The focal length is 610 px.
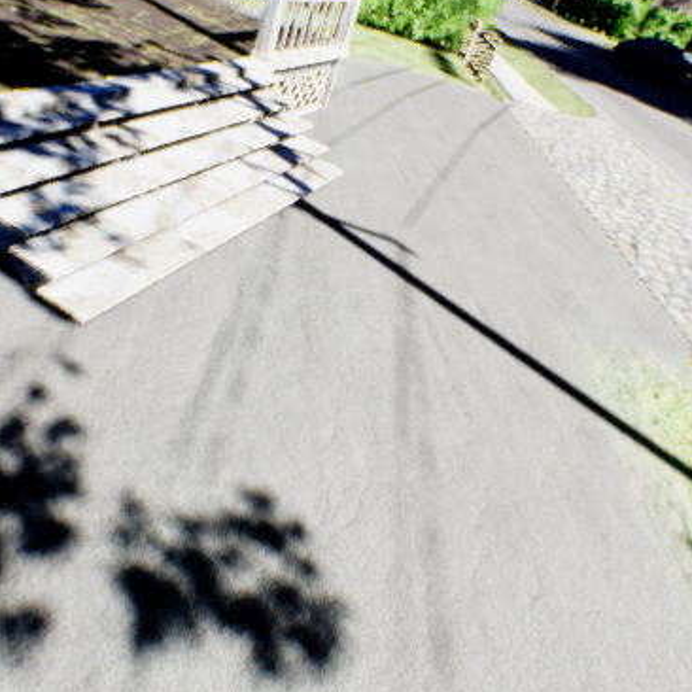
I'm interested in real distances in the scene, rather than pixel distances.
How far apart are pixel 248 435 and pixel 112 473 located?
90 cm

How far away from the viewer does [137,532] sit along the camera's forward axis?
11.1 feet

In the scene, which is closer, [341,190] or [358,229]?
[358,229]

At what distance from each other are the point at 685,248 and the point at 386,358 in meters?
6.91

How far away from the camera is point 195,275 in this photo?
207 inches

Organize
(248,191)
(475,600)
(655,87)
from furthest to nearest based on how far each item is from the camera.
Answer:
(655,87), (248,191), (475,600)

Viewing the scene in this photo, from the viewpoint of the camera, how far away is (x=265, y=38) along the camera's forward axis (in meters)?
7.27

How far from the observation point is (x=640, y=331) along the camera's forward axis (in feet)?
23.5

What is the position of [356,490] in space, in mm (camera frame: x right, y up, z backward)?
(53, -886, -4105)

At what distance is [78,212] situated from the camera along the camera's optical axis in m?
4.38

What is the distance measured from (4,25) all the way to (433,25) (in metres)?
14.8

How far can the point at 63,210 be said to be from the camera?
433 centimetres

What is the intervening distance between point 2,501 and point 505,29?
32.8m

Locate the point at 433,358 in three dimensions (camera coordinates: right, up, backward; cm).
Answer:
(76, -6, -548)

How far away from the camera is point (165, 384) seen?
421 centimetres

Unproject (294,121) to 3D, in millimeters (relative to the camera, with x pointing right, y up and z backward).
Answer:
(-666, 2900, -7395)

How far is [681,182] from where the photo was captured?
44.0 feet

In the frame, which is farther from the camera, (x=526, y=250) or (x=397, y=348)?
(x=526, y=250)

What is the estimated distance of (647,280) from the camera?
8.40 m

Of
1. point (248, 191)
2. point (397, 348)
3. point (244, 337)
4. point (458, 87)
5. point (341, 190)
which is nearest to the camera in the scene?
point (244, 337)

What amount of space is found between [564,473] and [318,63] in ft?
23.6

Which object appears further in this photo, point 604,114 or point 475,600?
point 604,114

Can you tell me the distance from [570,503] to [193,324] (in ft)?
10.0
